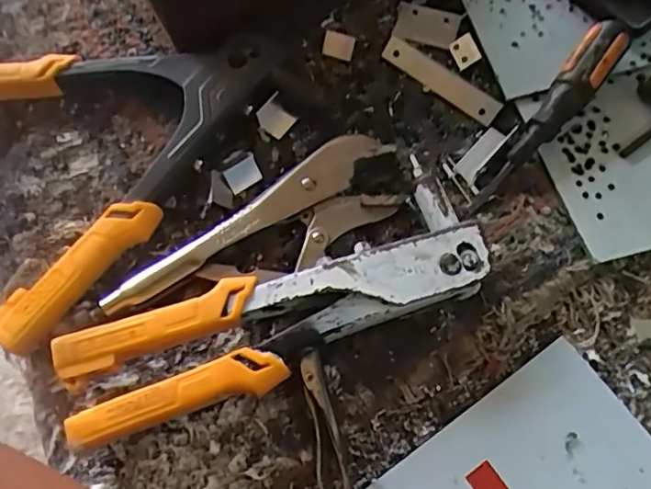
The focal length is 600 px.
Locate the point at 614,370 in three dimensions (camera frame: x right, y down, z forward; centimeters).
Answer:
(17.5, 7.6, 36.0)

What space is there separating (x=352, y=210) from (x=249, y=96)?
0.10 meters

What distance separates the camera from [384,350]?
347 millimetres

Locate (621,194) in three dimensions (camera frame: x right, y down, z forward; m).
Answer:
(0.195, -0.033, 0.393)

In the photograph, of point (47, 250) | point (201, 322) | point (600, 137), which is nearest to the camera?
point (201, 322)

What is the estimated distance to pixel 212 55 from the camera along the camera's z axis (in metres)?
0.40

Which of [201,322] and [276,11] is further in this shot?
[276,11]

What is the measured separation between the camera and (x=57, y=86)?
1.334 feet

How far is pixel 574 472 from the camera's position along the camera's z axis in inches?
13.10

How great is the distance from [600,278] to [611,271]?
0.01 meters

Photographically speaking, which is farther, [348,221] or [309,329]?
[348,221]

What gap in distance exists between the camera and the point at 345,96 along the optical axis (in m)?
0.42

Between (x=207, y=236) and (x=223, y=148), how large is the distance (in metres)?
0.07

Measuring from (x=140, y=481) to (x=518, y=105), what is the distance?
1.109 ft

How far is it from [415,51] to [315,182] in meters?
0.14

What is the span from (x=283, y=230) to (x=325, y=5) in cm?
18.4

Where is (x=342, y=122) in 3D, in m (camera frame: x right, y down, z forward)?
(0.011, -0.083, 0.407)

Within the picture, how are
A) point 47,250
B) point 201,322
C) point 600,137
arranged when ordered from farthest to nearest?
point 600,137 > point 47,250 > point 201,322

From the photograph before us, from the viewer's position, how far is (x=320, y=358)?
13.62 inches

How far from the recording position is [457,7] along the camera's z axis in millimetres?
449

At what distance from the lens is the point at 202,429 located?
1.077 ft

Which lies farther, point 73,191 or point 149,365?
point 73,191

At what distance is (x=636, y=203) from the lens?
389mm
